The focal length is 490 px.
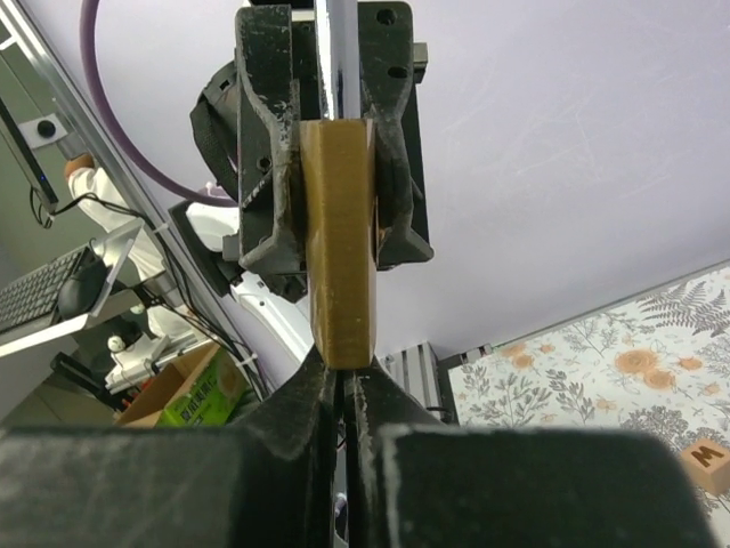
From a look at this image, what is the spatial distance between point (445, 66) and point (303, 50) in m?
0.537

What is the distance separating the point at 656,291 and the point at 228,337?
65.8cm

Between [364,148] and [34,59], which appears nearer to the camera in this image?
[364,148]

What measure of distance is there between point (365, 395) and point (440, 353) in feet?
2.572

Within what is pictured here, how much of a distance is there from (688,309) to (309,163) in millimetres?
684

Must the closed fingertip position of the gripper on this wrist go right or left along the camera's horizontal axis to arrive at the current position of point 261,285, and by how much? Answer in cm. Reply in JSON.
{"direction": "left", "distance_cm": 10.9}

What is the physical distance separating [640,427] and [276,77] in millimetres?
526

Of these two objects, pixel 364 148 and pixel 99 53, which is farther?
pixel 99 53

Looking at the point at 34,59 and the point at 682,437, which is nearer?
the point at 682,437

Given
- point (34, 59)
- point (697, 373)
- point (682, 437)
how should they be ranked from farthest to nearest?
point (34, 59) → point (697, 373) → point (682, 437)

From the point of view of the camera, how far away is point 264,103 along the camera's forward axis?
0.479ft

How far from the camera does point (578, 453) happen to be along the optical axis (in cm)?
3.4

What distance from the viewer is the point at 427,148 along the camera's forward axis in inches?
28.42

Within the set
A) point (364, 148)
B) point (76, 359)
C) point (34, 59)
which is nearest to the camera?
point (364, 148)

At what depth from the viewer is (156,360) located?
1.340 metres

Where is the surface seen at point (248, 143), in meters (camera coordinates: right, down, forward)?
(-0.044, -0.049, 0.183)

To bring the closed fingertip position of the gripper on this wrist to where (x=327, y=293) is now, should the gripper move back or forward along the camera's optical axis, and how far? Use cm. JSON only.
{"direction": "back", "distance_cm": 5.0}

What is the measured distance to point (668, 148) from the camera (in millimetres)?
708

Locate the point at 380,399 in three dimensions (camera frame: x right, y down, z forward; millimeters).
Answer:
(3, 23, 91)

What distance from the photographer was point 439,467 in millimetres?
33

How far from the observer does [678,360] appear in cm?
57.3

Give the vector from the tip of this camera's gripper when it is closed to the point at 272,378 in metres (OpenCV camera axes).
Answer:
(-0.158, 0.165, 0.715)

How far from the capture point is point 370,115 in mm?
138

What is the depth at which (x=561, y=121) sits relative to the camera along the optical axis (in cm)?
69.8

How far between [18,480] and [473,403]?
67.3 centimetres

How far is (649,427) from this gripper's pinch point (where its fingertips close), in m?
0.493

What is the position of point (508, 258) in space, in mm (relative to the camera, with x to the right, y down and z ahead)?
(223, -24, 784)
